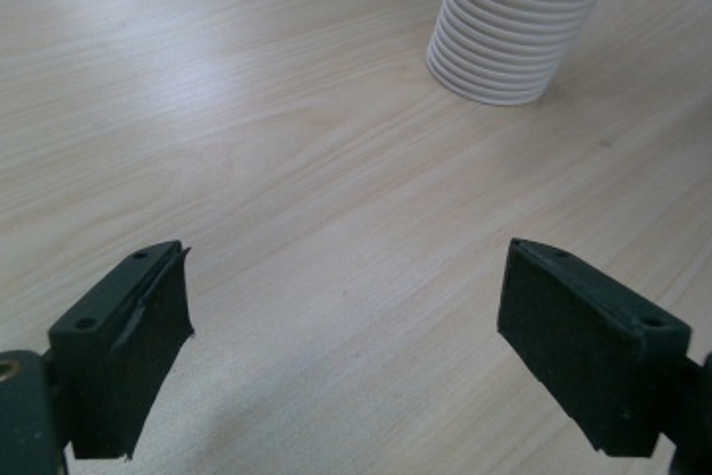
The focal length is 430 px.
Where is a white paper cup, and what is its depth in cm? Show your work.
Pixel: (501, 40)
Edges: (428, 52), (564, 52)
Apparent span = 564 − 428 = 136 px
Actual span ≈ 7.0 cm
Depth = focal length × actual span ÷ apparent span = 430 × 7.0 ÷ 136 = 22.1 cm
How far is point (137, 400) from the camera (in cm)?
7.2
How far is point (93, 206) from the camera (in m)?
0.182
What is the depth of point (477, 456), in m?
0.136
